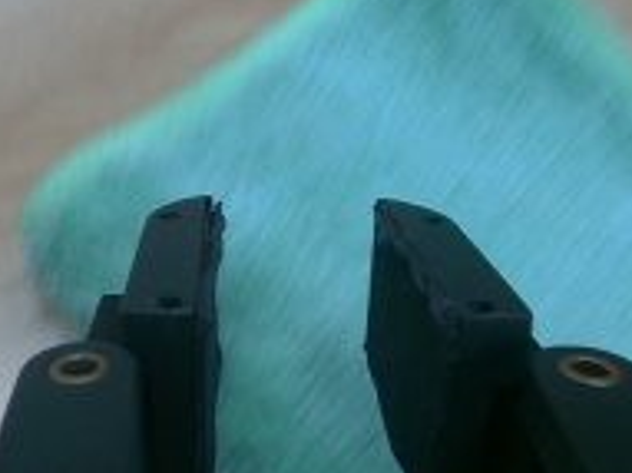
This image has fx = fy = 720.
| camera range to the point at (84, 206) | 0.126 m |
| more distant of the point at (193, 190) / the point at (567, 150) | the point at (567, 150) |
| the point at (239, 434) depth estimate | 0.108 m |
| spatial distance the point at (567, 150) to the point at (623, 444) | 0.099 m |
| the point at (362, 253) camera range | 0.133 m |
